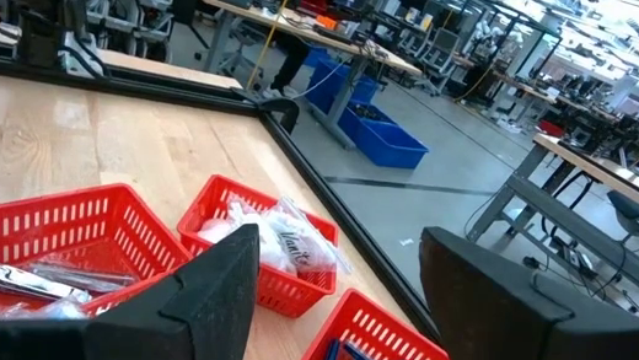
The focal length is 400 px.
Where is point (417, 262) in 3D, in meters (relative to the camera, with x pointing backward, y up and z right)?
(-2.158, -0.437, 0.517)

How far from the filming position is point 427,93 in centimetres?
554.1

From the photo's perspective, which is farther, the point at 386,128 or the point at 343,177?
the point at 386,128

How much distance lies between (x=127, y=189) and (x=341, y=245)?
283mm

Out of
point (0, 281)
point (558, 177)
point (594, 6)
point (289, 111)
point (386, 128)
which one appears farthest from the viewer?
point (594, 6)

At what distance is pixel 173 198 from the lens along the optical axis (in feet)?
1.495

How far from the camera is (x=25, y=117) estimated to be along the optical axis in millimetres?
453

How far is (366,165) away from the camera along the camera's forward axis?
117.68 inches

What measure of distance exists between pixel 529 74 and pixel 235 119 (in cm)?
528.8

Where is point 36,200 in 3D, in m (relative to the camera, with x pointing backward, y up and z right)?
(-0.293, -0.016, -0.218)

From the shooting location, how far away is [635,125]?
96.66 inches

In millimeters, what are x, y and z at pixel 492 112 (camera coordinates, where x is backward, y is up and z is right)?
(-5355, 900, 2280)

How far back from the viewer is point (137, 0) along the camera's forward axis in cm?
185.7

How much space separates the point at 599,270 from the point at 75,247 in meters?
3.155

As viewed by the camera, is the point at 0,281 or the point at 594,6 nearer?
the point at 0,281

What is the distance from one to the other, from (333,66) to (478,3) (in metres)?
2.757

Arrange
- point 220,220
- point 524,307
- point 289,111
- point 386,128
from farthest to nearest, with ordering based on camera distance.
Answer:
point 386,128, point 289,111, point 220,220, point 524,307

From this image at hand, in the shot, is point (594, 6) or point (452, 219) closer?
point (452, 219)

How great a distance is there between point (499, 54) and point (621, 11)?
124.9 cm

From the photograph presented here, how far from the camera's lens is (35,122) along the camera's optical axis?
0.453 meters

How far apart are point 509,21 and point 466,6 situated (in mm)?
547

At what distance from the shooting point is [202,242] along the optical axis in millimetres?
345

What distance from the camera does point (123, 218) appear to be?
0.357m
